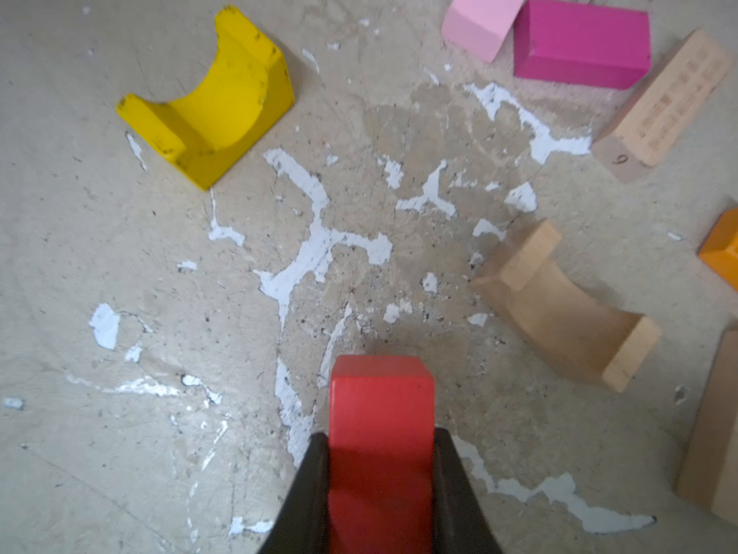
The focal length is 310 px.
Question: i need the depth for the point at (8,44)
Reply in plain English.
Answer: The depth of the point at (8,44) is 14.1 centimetres.

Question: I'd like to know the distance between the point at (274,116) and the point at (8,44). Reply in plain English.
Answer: Between the point at (274,116) and the point at (8,44), the distance is 12.3 centimetres.

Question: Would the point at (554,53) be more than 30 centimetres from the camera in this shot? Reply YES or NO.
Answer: NO

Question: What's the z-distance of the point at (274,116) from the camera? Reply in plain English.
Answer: The point at (274,116) is at a depth of 14.0 centimetres.

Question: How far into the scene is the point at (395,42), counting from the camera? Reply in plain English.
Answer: The camera is separated from the point at (395,42) by 15.4 centimetres.

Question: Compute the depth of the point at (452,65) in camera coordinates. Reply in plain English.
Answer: The distance between the lens and the point at (452,65) is 15.5 centimetres.

